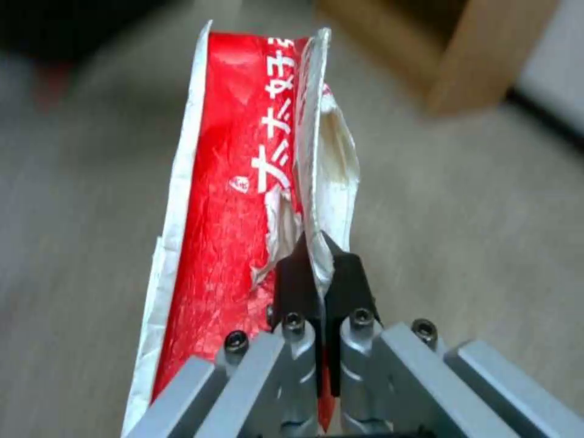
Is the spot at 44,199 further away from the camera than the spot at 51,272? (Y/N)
Y

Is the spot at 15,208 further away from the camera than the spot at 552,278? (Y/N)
N

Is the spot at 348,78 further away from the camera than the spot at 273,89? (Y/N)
Y

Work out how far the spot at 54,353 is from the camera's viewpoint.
I'd estimate 244 mm.

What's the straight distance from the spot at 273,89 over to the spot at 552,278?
approx 527 mm

